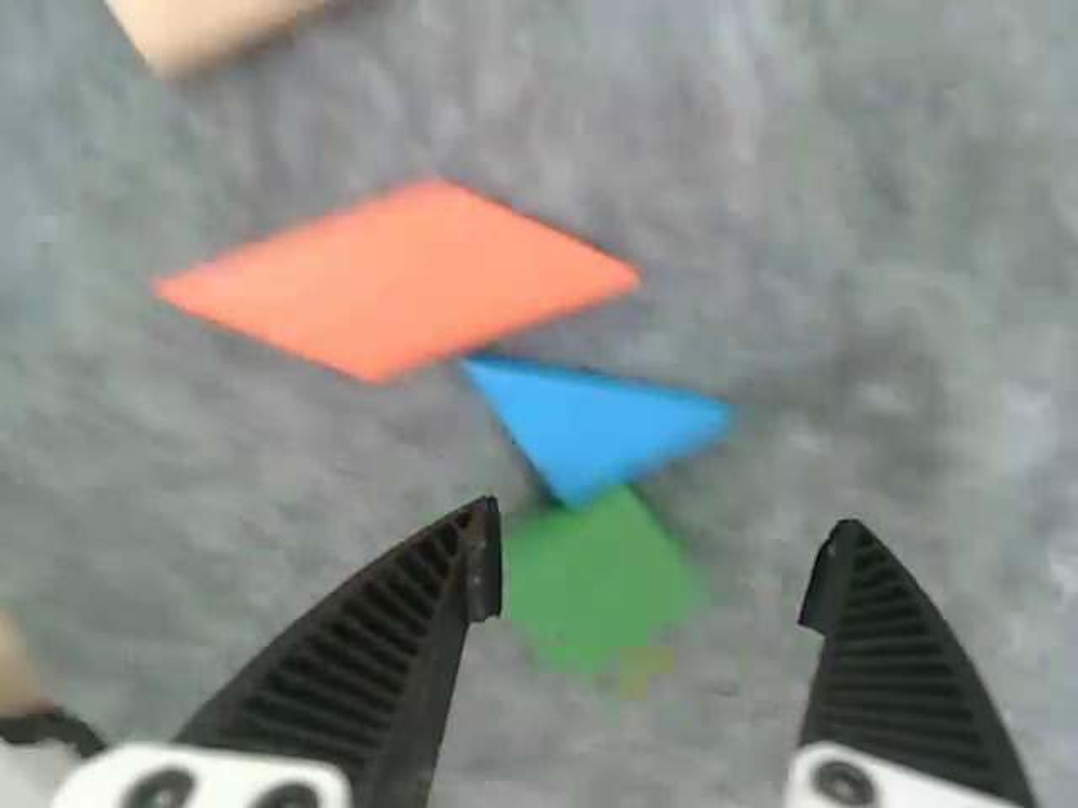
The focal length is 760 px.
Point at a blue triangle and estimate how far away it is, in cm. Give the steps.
Position in the image: (600, 431)
Edge pixels: (576, 505), (597, 373)
Apparent size = √((597 - 576)² + (505 - 373)²) = 134 px
True size ≈ 2.6 cm
Distance from the camera = focal length × true size / apparent size = 760 × 2.6 / 134 = 14.7 cm
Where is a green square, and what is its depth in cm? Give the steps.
Position in the image: (600, 583)
Edge pixels: (520, 628), (664, 532)
Apparent size = √((664 - 520)² + (628 - 532)²) = 173 px
True size ≈ 3.5 cm
Distance from the camera = focal length × true size / apparent size = 760 × 3.5 / 173 = 15.4 cm
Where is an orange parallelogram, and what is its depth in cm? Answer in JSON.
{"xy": [396, 278], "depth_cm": 12.8}
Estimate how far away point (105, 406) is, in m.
0.134
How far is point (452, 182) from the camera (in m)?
0.129
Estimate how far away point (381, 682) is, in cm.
8.9
